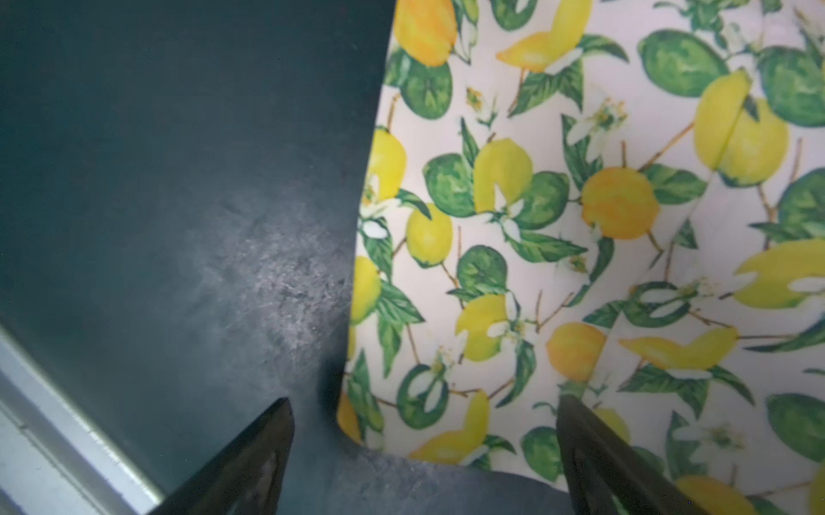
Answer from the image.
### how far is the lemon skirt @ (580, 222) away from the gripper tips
9 centimetres

